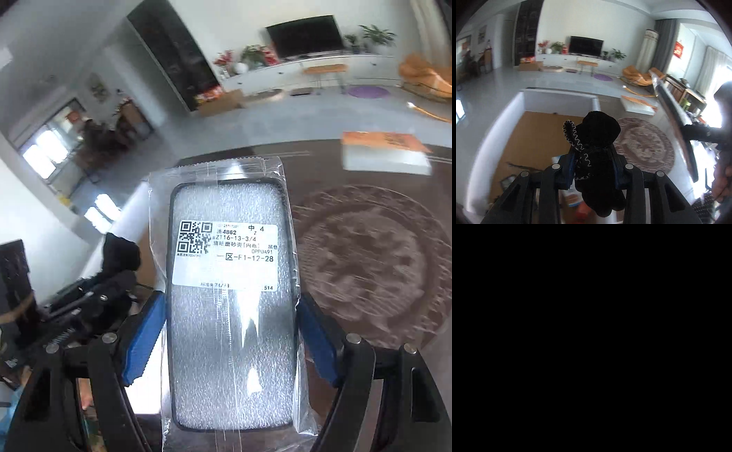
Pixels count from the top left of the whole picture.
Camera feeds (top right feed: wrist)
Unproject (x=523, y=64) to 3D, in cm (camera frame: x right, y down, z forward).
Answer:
(-183.4, -150.5, 216.5)

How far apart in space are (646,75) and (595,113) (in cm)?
259.1

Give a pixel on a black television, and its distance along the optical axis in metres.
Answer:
[586,45], 2.336 metres

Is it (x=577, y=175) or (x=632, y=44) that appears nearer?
(x=577, y=175)

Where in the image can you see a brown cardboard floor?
(531, 132)

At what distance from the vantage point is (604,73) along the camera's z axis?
2697 mm

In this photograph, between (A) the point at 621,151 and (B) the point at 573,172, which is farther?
(A) the point at 621,151

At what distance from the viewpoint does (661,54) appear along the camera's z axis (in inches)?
73.87

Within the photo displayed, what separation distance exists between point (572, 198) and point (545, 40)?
10.766ft

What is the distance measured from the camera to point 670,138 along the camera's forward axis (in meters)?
0.463

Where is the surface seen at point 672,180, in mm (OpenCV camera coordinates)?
(325, 238, 278)

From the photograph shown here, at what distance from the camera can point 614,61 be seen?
258.8 centimetres

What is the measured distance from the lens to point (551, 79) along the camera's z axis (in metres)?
2.068

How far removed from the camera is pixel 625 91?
7.124 ft

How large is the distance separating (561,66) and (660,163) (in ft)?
9.683

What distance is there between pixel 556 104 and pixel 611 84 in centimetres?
209.7

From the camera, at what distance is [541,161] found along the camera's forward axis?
10.63 inches

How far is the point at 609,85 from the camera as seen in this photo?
219.9 centimetres

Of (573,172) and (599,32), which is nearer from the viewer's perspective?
(573,172)

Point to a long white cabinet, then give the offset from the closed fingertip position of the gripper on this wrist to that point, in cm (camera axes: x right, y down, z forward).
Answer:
(576, 60), offset (-37.2, -159.4, 233.5)
